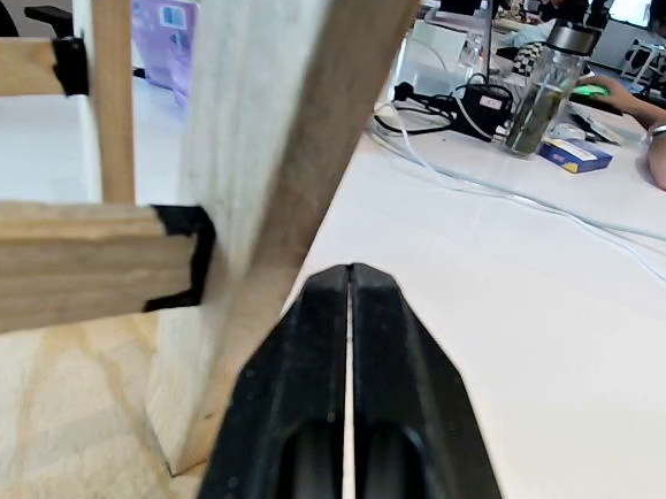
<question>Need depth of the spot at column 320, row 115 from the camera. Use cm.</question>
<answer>about 6.5 centimeters</answer>
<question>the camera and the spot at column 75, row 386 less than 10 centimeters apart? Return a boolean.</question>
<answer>false</answer>
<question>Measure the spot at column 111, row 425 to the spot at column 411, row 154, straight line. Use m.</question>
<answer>about 0.457 meters</answer>
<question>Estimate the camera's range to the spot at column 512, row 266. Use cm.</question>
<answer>about 32.8 centimeters</answer>
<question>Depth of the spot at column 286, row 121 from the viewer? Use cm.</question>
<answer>about 6.4 centimeters</answer>
